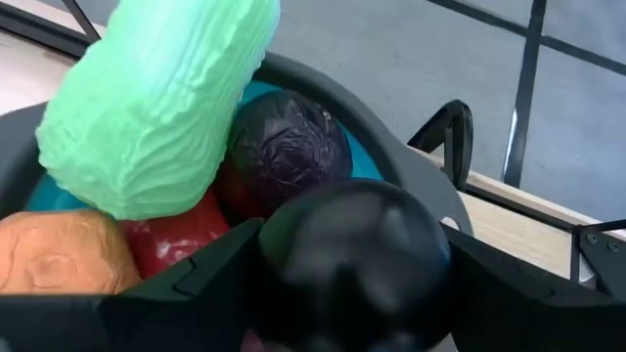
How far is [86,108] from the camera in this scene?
11.1cm

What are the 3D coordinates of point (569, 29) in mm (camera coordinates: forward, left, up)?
(1507, -1230, 711)

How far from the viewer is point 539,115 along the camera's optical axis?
4.307 feet

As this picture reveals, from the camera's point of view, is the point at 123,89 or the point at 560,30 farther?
the point at 560,30

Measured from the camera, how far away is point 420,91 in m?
1.257

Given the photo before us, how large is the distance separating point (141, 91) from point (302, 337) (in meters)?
0.096

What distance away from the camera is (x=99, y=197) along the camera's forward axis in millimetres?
118

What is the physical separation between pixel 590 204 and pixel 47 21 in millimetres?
1609

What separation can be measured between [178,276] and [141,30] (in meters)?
0.092

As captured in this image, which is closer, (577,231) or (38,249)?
(38,249)

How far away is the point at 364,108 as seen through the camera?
171mm

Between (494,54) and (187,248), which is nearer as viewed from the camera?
(187,248)

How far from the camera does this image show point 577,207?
1.190 meters

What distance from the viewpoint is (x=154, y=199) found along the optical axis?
12.0 cm

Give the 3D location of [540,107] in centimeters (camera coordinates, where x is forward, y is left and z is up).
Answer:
(132.9, -96.1, 30.0)

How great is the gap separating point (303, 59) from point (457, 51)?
67.9cm

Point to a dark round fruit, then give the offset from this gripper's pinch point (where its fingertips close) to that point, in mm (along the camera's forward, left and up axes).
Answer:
(353, 243), offset (-35, 1, 3)

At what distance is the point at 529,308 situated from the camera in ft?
0.194
